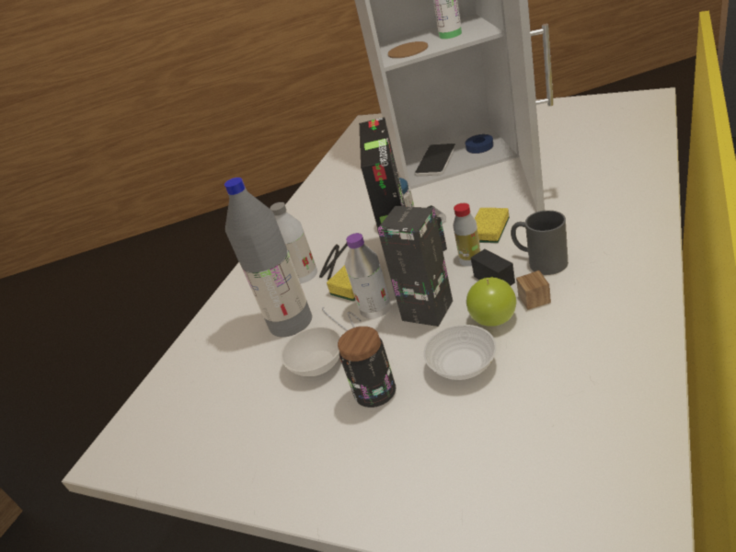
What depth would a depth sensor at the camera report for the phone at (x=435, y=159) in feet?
5.1 feet.
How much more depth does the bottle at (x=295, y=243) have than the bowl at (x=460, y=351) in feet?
0.7 feet.
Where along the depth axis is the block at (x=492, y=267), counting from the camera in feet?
3.6 feet.
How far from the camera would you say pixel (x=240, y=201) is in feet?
3.4 feet.
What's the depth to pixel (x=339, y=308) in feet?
3.9 feet.
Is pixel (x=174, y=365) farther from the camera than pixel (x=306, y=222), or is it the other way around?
Pixel (x=306, y=222).
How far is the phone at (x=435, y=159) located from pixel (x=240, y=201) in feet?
2.3 feet.
